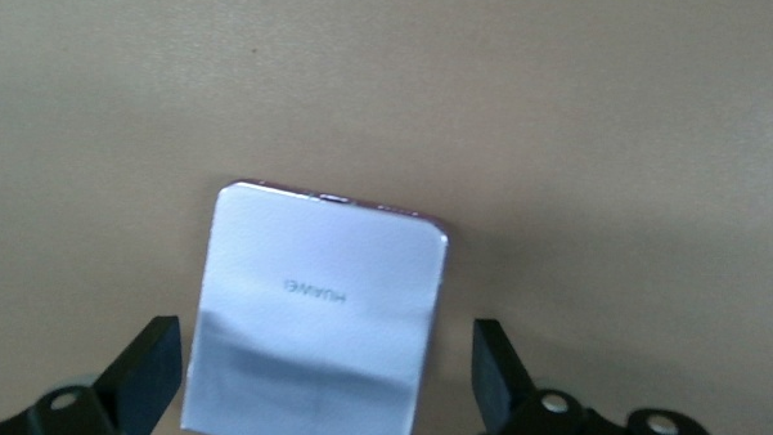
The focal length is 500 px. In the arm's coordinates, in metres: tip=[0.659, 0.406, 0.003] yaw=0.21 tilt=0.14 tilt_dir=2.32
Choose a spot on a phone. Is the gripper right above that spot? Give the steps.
Phone: pixel (317, 322)
Spot straight below the gripper: (331, 331)
Error right in the image ~ -0.004 m
Error up in the image ~ 0.005 m
Image right, in the arm's axes = (cos(yaw), sin(yaw)) = (cos(0.21), sin(0.21)) = (0.978, 0.208)
Image up, in the arm's axes = (-sin(yaw), cos(yaw)) = (-0.208, 0.978)
Move = error right * image right + error up * image up = -0.004 * (0.978, 0.208) + 0.005 * (-0.208, 0.978) = (-0.005, 0.004) m
New position = tip + move = (0.659, 0.406) + (-0.005, 0.004) = (0.654, 0.410) m
Distance to move = sqrt((-0.005)**2 + 0.004**2) = 0.006 m
Lined up (within 0.02 m)? 0.006 < 0.02, so yes
